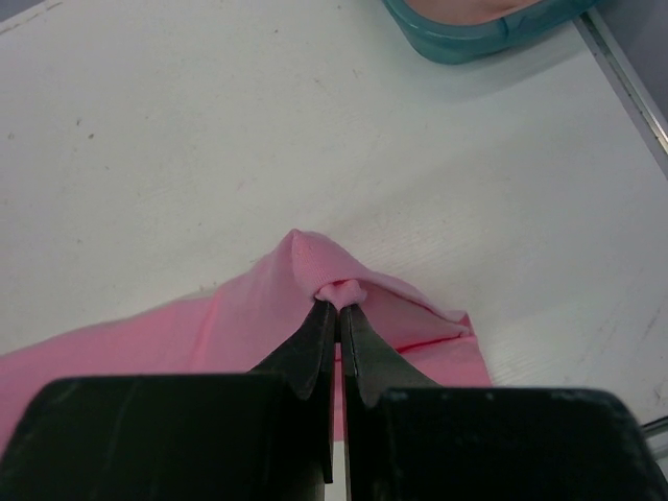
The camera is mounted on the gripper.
Query: Camera-to-pink cloth near (338, 301) range? [millimeters] Answer in JSON.
Result: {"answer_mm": 137}
